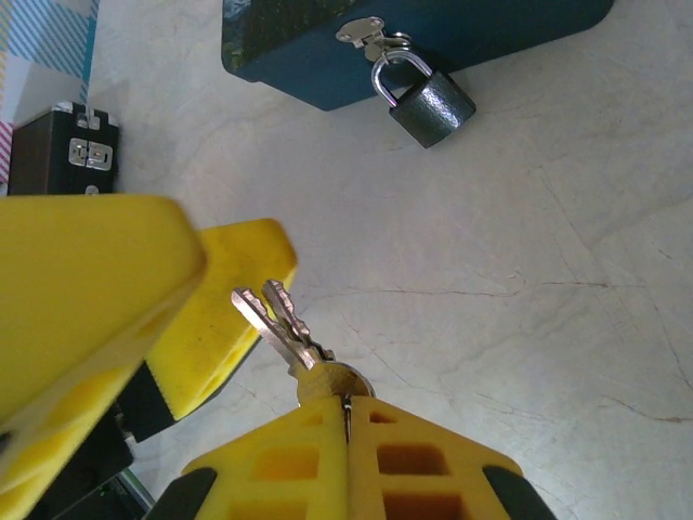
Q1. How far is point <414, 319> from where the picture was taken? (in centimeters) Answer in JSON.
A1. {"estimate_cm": 22.8}

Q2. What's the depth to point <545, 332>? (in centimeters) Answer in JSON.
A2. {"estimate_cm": 18.6}

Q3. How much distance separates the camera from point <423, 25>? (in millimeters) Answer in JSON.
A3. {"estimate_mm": 176}

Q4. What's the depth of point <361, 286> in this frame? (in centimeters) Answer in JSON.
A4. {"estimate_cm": 25.2}

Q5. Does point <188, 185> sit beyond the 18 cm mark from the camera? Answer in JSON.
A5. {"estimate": true}

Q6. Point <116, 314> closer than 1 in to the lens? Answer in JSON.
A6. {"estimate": false}

